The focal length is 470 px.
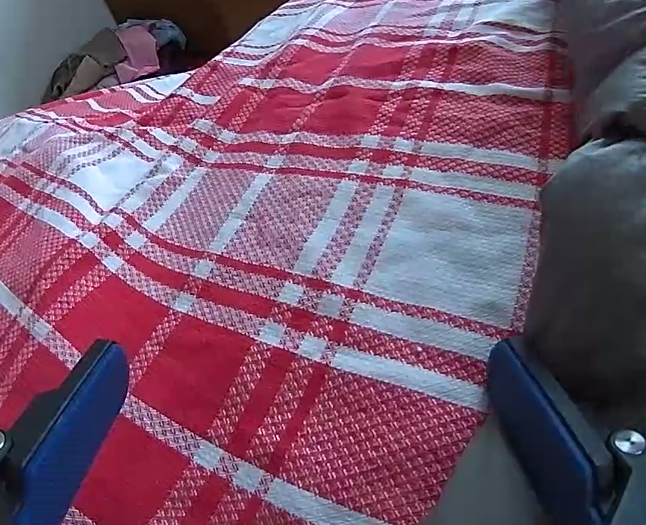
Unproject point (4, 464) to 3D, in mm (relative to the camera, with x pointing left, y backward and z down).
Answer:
(55, -64, 38)

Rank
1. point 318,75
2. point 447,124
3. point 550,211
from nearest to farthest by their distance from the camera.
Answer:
point 550,211 → point 447,124 → point 318,75

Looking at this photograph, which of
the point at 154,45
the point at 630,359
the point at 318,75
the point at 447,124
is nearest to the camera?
the point at 630,359

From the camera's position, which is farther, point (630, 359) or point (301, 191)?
point (301, 191)

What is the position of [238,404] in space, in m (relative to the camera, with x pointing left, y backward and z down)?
(0.025, -0.138, 0.044)

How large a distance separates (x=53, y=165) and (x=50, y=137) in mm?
48

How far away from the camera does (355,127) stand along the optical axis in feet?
0.686

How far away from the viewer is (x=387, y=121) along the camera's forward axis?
0.204m

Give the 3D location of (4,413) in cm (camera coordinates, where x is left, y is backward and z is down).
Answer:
(12.7, -15.1, 6.5)

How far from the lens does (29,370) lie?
160 millimetres

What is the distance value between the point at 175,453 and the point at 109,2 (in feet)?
5.868

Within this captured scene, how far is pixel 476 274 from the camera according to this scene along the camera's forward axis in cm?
14.5

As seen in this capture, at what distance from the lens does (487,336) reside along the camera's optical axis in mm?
130

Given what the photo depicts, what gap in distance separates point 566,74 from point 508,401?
0.159 meters

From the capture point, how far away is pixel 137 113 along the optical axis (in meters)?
0.284

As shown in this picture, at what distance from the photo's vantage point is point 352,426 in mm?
124

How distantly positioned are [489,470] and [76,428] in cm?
9.3

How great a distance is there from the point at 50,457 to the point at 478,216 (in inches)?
5.77

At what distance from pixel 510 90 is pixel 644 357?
0.471 ft

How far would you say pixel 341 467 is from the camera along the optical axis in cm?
11.7

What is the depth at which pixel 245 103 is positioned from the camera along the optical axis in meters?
0.253

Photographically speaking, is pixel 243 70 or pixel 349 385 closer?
pixel 349 385

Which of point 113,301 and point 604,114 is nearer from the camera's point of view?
point 604,114
